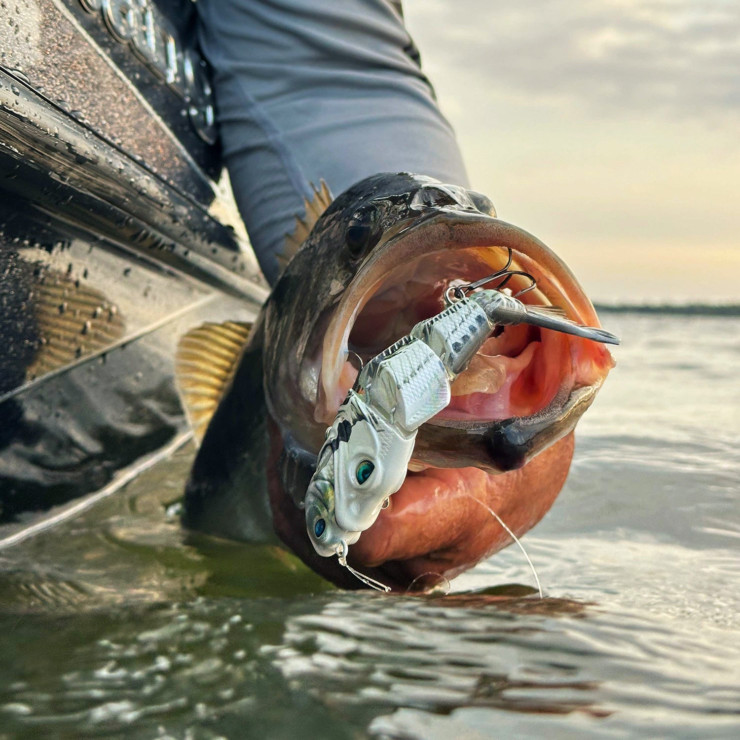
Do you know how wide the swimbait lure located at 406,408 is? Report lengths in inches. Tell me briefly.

Probably around 1.0 inches.

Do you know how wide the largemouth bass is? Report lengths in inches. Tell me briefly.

Probably around 6.1 inches.

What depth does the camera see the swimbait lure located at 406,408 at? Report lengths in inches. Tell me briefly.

17.5 inches, roughly.

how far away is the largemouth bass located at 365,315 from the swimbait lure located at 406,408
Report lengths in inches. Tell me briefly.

approx 5.4 inches

